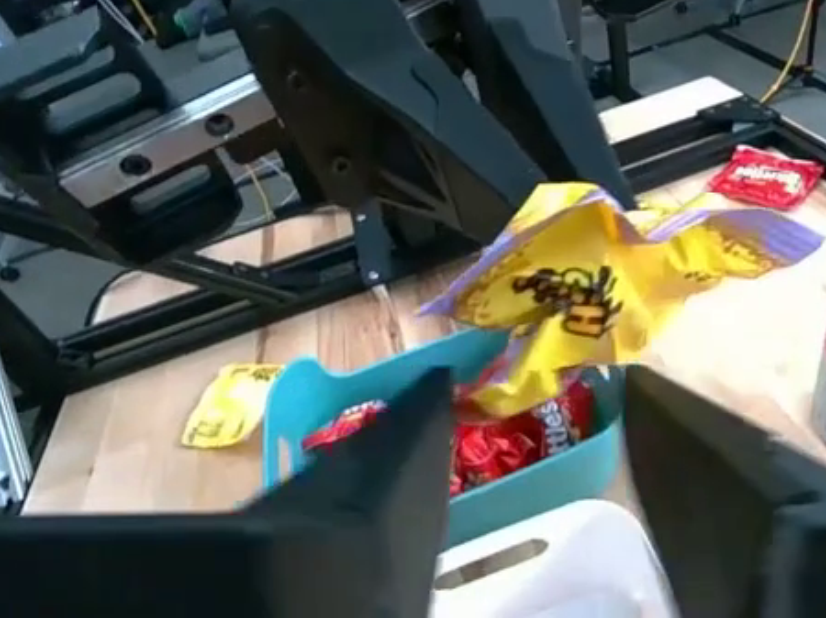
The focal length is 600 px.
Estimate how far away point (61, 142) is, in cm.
12.8
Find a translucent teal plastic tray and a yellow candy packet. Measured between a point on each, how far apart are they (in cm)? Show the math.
Translucent teal plastic tray: at (314, 395), depth ≈ 39.8 cm
Yellow candy packet: at (582, 279), depth ≈ 9.9 cm
Gap in the image plane ≈ 15.2 cm
Depth gap = 39.8 - 9.9 = 29.9 cm
Straight-line distance = √(gap in the image plane² + depth gap²) = √(15.2² + 29.9²) = 33.5 cm
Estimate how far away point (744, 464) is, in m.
0.068
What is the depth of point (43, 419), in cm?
52.4
